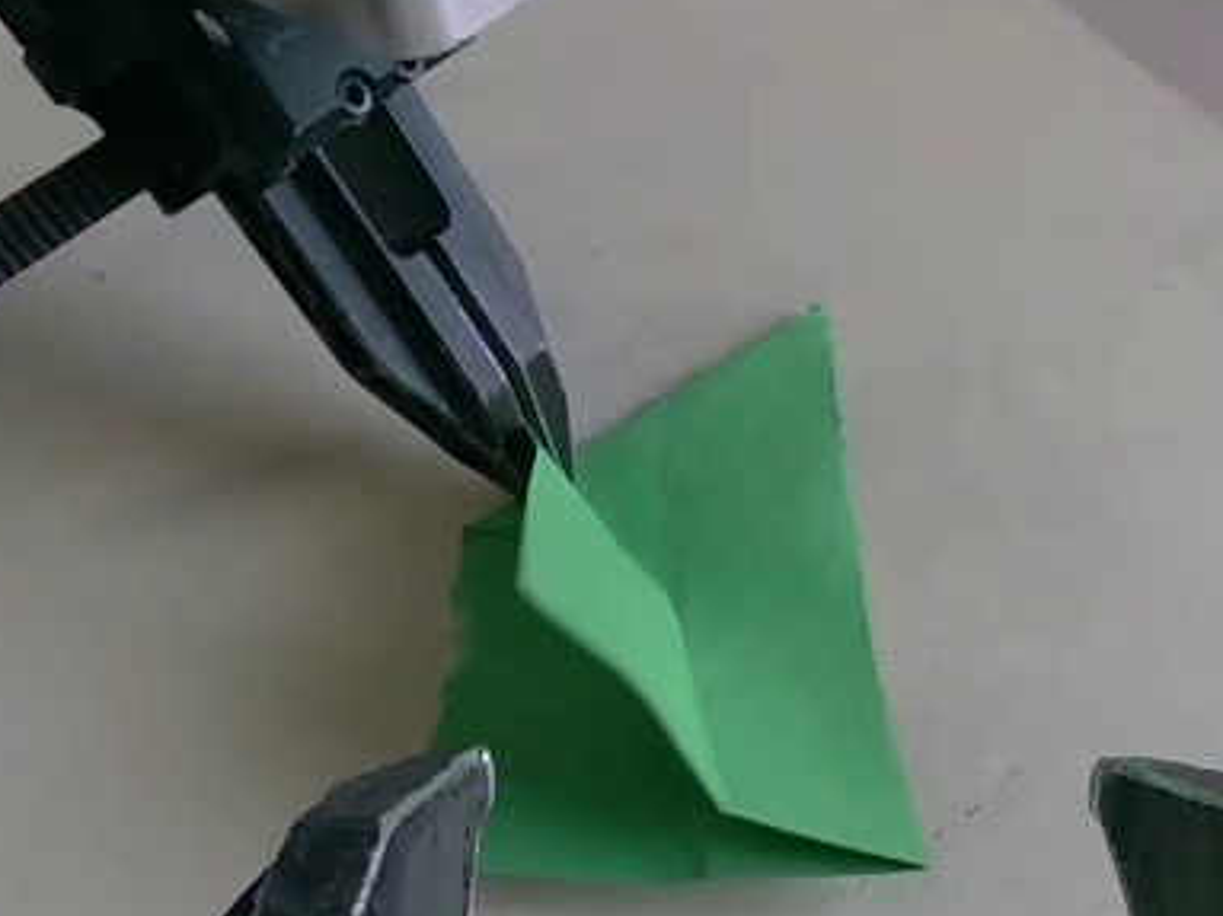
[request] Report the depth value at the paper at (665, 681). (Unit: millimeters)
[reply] About 183 mm
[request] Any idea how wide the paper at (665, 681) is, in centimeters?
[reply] About 6.8 cm
